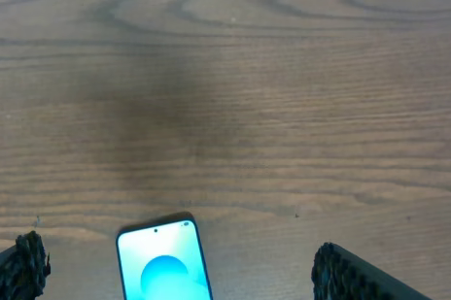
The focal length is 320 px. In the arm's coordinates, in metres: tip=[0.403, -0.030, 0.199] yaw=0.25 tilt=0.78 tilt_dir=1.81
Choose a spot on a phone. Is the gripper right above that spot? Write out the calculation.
Phone: pixel (167, 288)
Going straight down, the gripper lands at: (174, 256)
Error right in the picture: about -0.006 m
Error up in the picture: about -0.026 m
Picture right, in the arm's axes = (cos(yaw), sin(yaw)) = (cos(0.25), sin(0.25)) = (0.969, 0.247)
Picture up, in the arm's axes = (-sin(yaw), cos(yaw)) = (-0.247, 0.969)
Move = error right * picture right + error up * picture up = -0.006 * (0.969, 0.247) + (-0.026) * (-0.247, 0.969) = (0.001, -0.027) m
Goal = tip + move = (0.403, -0.030) + (0.001, -0.027) = (0.404, -0.057) m
Length of the move = sqrt(0.001^2 + (-0.027)^2) = 0.027 m
Lined up (within 0.02 m)? 0.027 >= 0.02, so no
